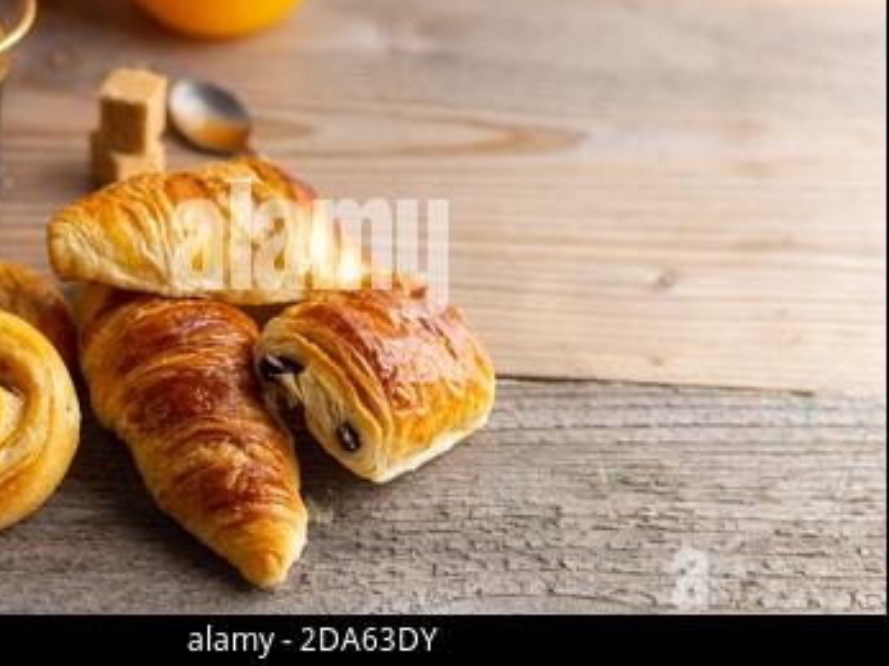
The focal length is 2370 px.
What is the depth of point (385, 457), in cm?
61.4
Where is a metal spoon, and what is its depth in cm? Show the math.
Pixel: (211, 119)
Edges: (170, 90), (254, 152)
Span in the image = sqrt((254 - 170)**2 + (152 - 90)**2) = 104 px
Actual span ~ 3.3 cm
Depth = focal length * actual span / span in the image = 2370 * 3.3 / 104 = 75.2 cm
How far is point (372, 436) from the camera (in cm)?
61.0
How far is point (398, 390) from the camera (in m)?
0.610
